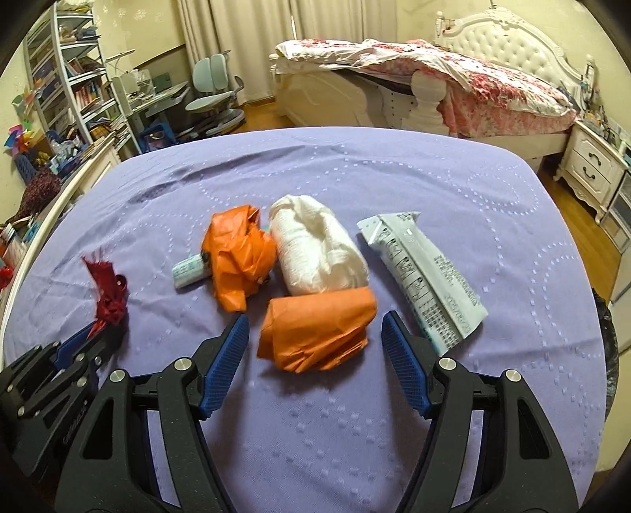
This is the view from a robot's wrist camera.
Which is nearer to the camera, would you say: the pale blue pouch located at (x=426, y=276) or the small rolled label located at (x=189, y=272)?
pale blue pouch
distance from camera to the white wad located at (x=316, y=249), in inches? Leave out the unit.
4.8
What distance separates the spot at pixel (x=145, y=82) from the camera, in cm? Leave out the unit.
145.5
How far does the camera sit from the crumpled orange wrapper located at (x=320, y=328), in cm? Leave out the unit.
10.0
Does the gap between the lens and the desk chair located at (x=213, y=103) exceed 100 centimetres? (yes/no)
yes
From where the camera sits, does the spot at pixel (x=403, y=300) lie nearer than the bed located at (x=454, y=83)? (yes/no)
yes
